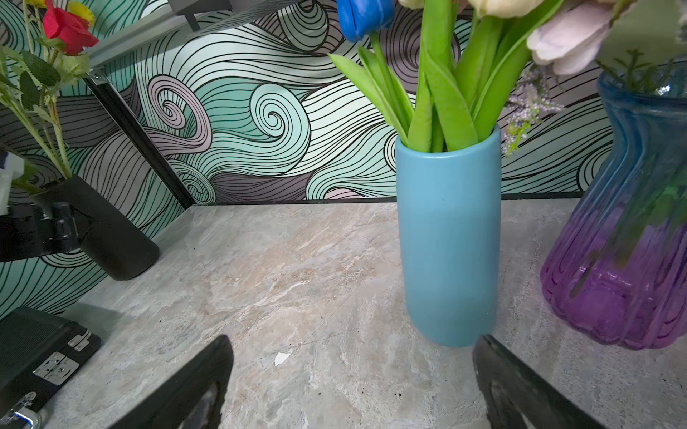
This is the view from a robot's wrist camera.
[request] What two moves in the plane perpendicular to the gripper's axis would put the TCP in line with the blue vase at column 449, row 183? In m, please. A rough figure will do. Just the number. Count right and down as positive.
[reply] (0.07, -0.03)
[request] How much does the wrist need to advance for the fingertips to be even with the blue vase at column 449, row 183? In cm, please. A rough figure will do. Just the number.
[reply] 10
